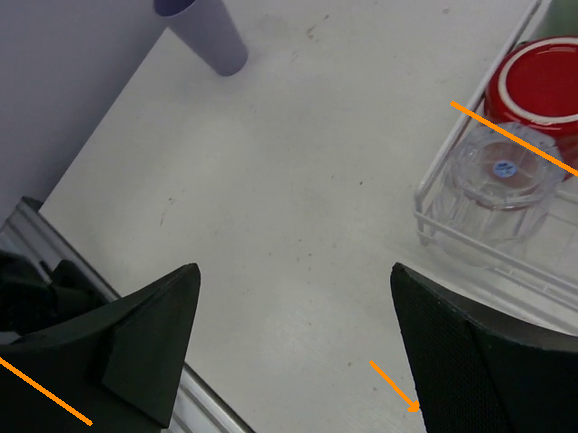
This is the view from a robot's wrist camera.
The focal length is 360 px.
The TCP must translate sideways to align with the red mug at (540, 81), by 0.17 metres to the right.
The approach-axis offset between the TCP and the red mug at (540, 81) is 0.15 metres.
